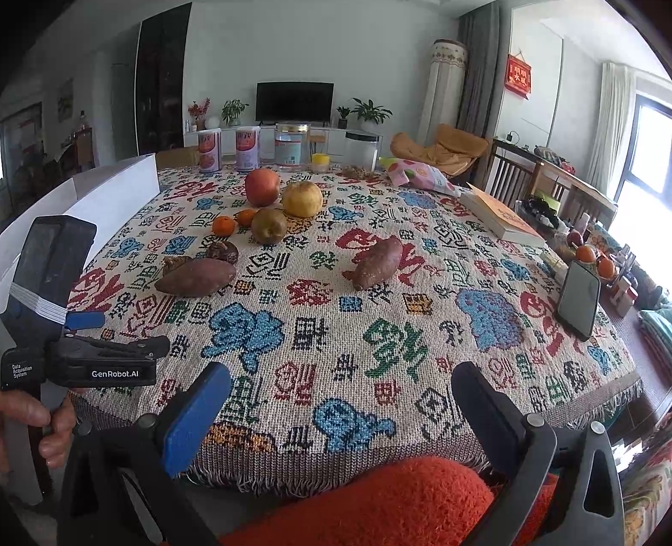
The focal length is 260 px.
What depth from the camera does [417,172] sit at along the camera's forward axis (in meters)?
0.60

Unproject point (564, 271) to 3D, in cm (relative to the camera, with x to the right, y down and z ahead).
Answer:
(41.6, -1.1, 34.4)

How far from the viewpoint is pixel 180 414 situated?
0.206ft

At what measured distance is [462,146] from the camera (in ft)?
6.70

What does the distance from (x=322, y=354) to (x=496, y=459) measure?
0.17 meters

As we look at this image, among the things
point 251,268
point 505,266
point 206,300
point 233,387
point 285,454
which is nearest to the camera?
point 285,454

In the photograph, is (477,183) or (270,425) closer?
(270,425)

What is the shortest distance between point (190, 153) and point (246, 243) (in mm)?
2862

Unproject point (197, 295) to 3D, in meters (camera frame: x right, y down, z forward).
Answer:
(-0.143, 0.022, 0.244)

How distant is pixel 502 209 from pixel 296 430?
2.037ft

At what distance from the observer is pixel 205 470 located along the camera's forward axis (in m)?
0.12

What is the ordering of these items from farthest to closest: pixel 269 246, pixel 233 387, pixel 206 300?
1. pixel 269 246
2. pixel 206 300
3. pixel 233 387

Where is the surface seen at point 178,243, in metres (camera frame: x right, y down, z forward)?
(-0.232, -0.047, 0.335)

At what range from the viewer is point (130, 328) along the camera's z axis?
0.670ft

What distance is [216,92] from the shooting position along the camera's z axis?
7.760ft

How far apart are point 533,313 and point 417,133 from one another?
9.687 ft

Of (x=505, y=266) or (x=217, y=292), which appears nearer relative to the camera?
(x=217, y=292)

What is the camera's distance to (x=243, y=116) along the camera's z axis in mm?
2575

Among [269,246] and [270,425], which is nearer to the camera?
[270,425]

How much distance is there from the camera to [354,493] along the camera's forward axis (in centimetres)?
11.0

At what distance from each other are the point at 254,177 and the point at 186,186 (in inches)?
10.27

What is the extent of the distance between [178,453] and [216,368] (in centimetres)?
4.3

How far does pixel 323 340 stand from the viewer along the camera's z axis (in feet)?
0.74
